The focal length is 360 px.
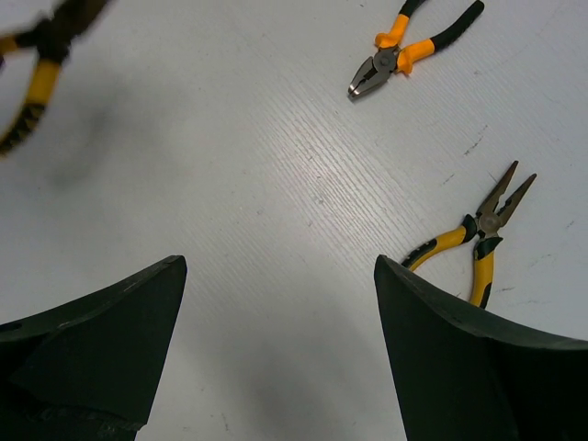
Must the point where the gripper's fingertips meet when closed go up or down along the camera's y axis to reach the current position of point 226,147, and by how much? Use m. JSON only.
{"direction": "up", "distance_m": 0.090}

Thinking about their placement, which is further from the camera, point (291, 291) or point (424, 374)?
point (291, 291)

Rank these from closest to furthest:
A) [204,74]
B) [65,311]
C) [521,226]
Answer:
1. [65,311]
2. [521,226]
3. [204,74]

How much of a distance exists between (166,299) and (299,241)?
0.200 meters

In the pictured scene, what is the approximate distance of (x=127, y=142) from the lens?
344 millimetres

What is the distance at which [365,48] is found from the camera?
0.331 meters

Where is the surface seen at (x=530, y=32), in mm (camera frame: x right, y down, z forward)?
(212, -173, 319)

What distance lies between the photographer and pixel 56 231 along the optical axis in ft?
1.128

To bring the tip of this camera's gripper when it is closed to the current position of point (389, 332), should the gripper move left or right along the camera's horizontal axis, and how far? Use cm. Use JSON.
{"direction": "right", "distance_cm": 4.1}

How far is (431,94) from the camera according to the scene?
323 mm

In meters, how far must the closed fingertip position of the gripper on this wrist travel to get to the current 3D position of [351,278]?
0.180

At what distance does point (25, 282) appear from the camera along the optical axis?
0.343 metres

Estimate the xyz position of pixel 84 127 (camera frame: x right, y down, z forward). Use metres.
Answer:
(-0.205, -0.097, 0.349)

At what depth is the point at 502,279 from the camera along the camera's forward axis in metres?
0.307

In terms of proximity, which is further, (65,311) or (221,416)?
(221,416)

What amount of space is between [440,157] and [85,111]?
34.0cm

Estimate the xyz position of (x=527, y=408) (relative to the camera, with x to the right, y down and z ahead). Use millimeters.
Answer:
(38, 29, 57)

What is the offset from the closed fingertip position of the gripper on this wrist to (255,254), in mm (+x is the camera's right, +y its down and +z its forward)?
(-28, 10, 177)

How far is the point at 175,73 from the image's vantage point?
34.5 cm

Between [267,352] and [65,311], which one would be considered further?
[267,352]

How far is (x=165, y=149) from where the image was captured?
340 millimetres

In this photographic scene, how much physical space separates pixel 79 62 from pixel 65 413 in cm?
38.4

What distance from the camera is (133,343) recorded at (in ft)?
0.341

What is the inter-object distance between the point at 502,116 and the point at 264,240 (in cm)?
23.9

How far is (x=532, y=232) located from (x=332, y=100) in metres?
0.211

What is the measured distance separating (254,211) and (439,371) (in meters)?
0.258

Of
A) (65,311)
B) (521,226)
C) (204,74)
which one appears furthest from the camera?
(204,74)
